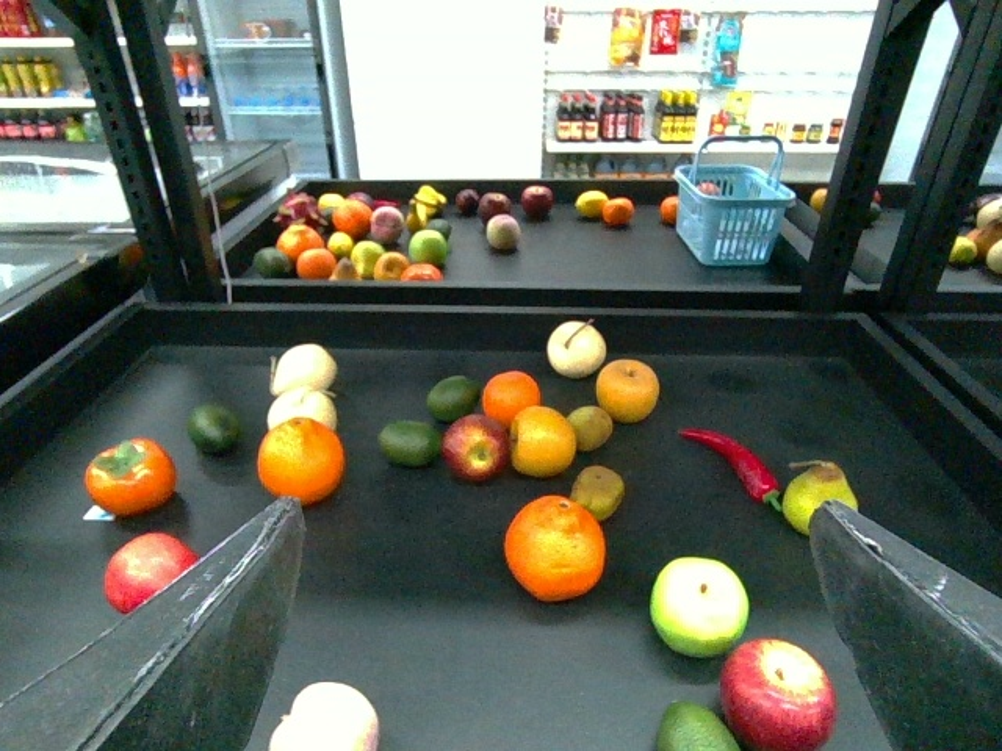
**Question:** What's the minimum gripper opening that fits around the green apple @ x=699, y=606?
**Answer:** 8.5 cm

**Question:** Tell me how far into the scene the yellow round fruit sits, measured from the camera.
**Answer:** 74.7 cm

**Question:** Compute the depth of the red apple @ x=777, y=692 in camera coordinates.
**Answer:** 46.6 cm

